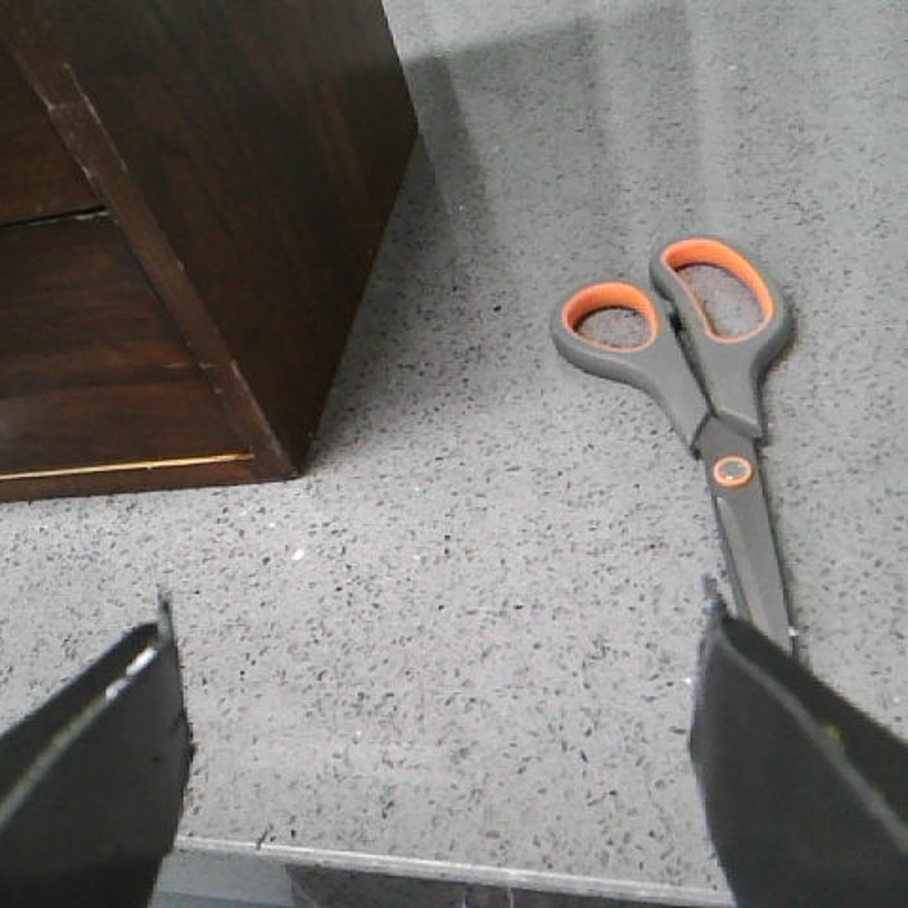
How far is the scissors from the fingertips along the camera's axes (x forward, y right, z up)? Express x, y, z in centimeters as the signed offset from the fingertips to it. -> (18.7, 8.5, 5.2)
